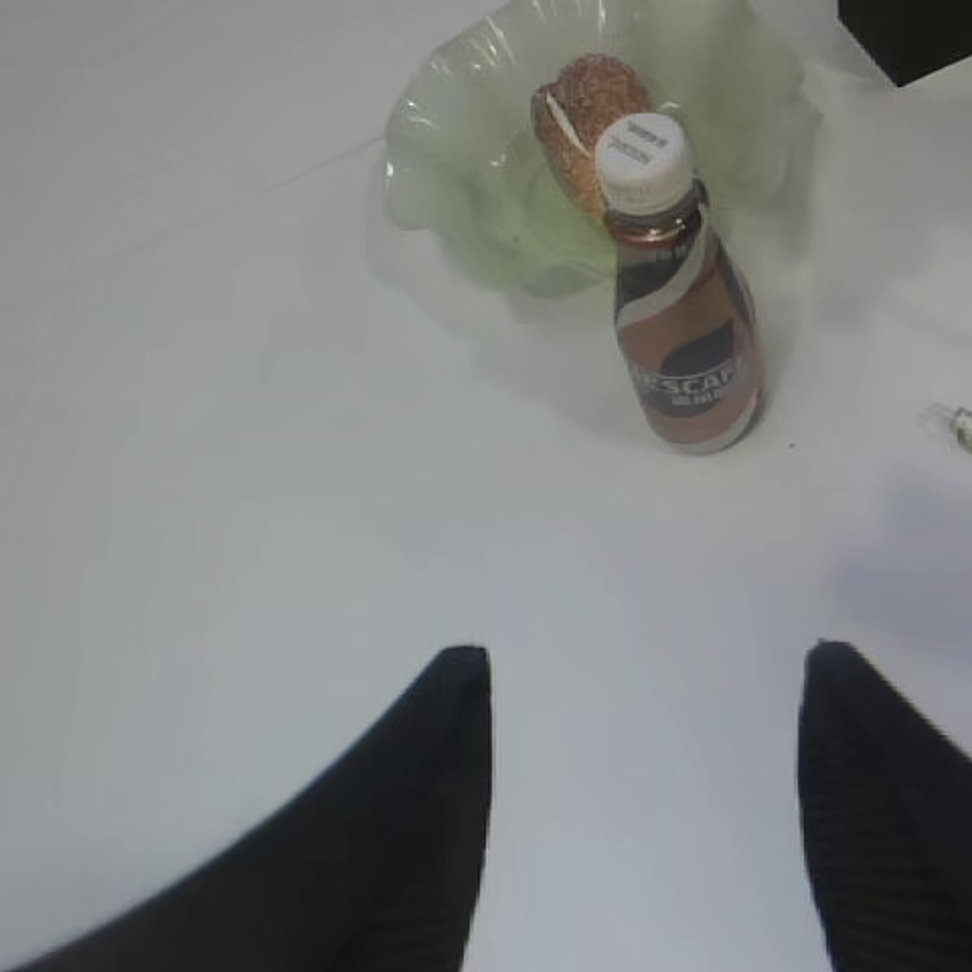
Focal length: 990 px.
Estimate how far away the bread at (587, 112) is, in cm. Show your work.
Real size ≈ 6.6 cm
Edge pixels: (559, 176), (611, 58)
Size in the image = sqrt((611 - 559)^2 + (176 - 58)^2) = 129 px
Depth = focal length * real size / size in the image = 990 * 6.6 / 129 = 50.7 cm
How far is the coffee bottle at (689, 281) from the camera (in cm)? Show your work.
Real size ≈ 4.9 cm
Edge pixels: (615, 290), (740, 275)
Size in the image = sqrt((740 - 615)^2 + (290 - 275)^2) = 126 px
Depth = focal length * real size / size in the image = 990 * 4.9 / 126 = 38.5 cm
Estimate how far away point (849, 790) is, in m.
0.097
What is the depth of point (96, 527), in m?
0.511
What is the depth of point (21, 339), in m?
0.589
